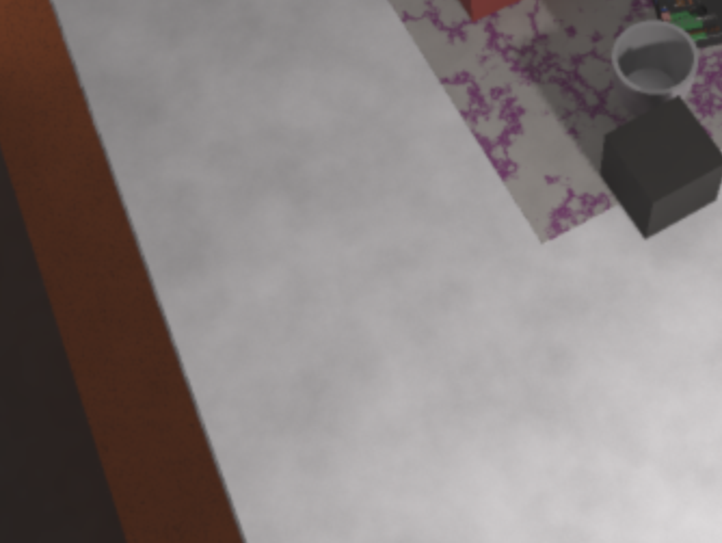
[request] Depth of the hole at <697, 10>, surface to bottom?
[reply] 0.5 cm.
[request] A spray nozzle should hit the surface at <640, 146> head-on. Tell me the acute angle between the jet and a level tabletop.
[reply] 90°.
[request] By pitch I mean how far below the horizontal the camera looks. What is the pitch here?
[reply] 66°.
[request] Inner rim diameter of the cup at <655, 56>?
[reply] 4.2 cm.
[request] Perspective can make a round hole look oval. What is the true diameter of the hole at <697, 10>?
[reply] 1.1 cm.
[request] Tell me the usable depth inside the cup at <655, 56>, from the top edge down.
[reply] 3.7 cm.
